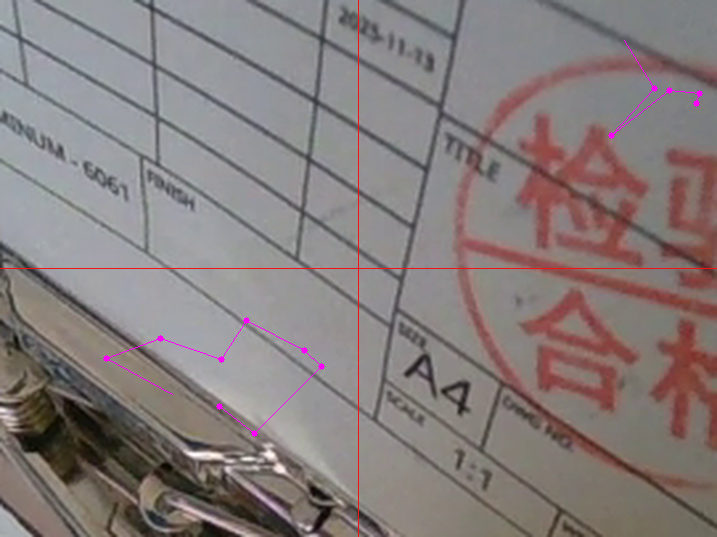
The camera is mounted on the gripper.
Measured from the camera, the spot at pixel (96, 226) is 0.108 meters away.
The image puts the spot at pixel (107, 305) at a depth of 0.114 meters.
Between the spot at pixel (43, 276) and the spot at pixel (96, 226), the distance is 0.016 meters.
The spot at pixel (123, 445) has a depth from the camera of 0.128 meters.
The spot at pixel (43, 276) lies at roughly 0.120 meters from the camera.
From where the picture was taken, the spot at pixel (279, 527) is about 0.111 meters away.
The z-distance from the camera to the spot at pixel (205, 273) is 0.099 meters.
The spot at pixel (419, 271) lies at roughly 0.080 meters from the camera.
